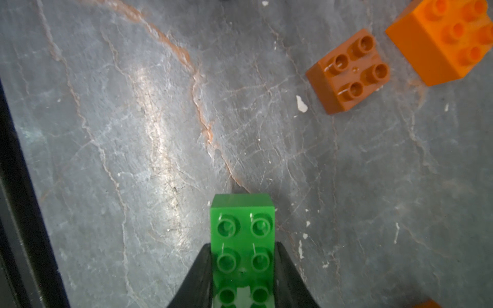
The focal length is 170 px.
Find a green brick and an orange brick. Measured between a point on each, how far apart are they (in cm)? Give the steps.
Green brick: pixel (242, 213), depth ≈ 8.2 cm
Orange brick: pixel (440, 32), depth ≈ 9.9 cm
Difference in the image plane ≈ 14.6 cm
Depth difference = 9.9 − 8.2 = 1.7 cm
Straight-line distance = √(difference in the image plane² + depth difference²) = √(14.6² + 1.7²) = 14.7 cm
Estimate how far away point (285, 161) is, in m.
0.121
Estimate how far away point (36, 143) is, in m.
0.113
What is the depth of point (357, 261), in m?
0.131
